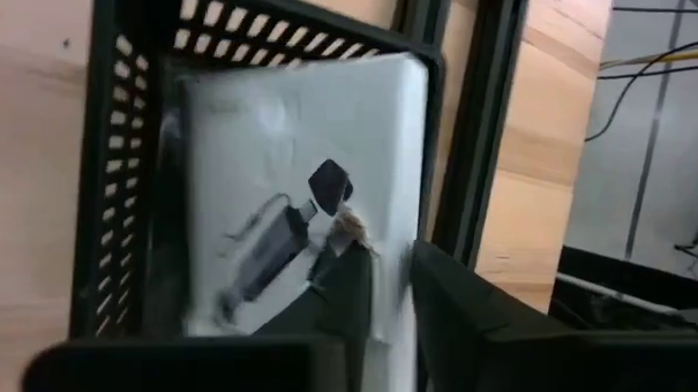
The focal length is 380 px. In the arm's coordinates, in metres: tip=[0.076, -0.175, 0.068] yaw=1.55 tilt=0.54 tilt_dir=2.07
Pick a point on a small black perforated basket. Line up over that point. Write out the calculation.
Small black perforated basket: at (122, 164)
Where the gripper would land: (399, 261)
Offset right in the image ≈ -0.073 m
Offset up in the image ≈ 0.027 m
Image right, in the arm's axes = (cos(yaw), sin(yaw)) = (cos(1.55), sin(1.55)) = (0.021, 1.000)
Image up, in the arm's axes = (-sin(yaw), cos(yaw)) = (-1.000, 0.021)
Move = offset right · image right + offset up · image up = -0.073 · (0.021, 1.000) + 0.027 · (-1.000, 0.021) = (-0.029, -0.072) m
New position = tip + move = (0.076, -0.175) + (-0.029, -0.072) = (0.047, -0.247) m
Length of the move = √((-0.029)² + (-0.072)²) = 0.078 m
Lined up to begin with (within 0.02 m)? 0.078 ≥ 0.02, so no
